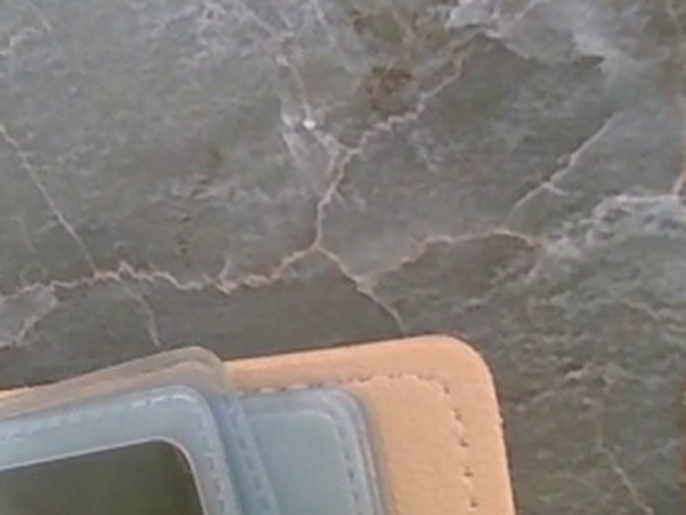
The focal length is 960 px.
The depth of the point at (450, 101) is 9 centimeters.
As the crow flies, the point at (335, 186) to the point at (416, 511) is 3 centimeters.
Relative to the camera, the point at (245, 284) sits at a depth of 9 centimeters.
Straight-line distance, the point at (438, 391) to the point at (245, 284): 2 centimeters.
